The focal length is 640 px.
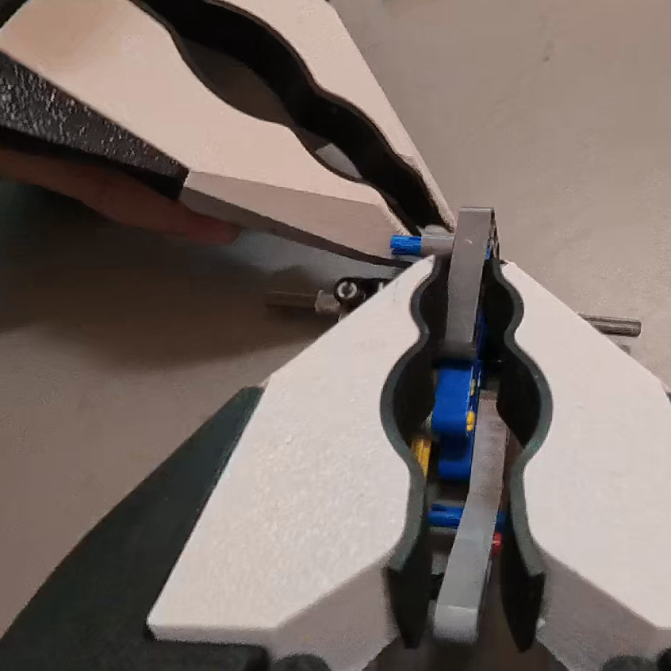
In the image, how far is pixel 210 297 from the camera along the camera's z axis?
0.688 feet

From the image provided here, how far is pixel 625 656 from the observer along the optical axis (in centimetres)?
5.7

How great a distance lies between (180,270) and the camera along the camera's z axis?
217 millimetres

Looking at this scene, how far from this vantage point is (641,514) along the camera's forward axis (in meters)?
0.070

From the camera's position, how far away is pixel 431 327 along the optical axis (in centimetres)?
12.2

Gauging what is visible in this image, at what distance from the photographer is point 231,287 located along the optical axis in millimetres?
209

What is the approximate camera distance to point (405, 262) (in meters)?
0.169
